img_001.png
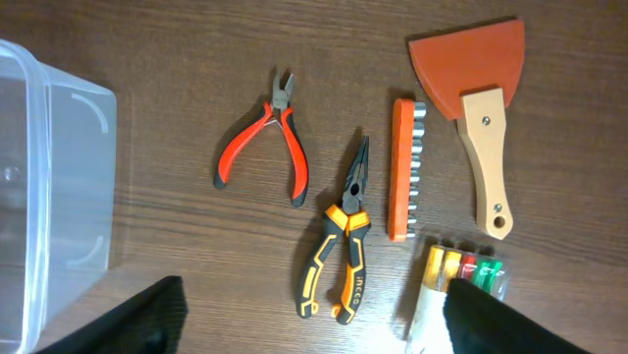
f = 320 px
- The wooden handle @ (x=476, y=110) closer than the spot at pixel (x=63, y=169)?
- No.
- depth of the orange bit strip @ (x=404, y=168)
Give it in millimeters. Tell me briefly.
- Roughly 266 mm.
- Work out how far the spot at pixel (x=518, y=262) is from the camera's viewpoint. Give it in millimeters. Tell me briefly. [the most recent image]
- Looks like 299 mm.
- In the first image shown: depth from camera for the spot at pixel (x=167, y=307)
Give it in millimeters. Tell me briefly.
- 85 mm.
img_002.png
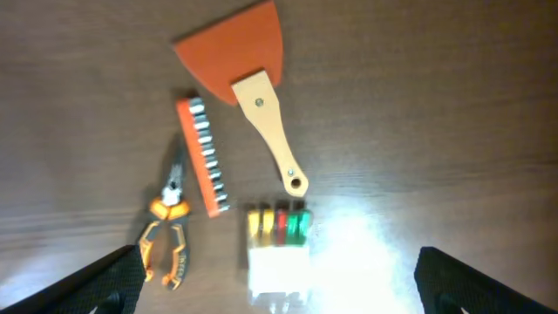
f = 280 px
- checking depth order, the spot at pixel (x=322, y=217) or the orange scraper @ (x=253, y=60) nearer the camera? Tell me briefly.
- Should be the orange scraper @ (x=253, y=60).
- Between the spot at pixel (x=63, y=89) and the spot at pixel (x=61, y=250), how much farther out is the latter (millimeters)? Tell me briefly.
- The spot at pixel (x=61, y=250) sits 41 mm further back.
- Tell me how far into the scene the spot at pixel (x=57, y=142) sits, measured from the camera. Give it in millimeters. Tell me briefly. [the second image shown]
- Approximately 269 mm.
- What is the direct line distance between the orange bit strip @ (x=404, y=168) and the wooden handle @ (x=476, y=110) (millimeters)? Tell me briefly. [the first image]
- About 76 mm, straight-line.
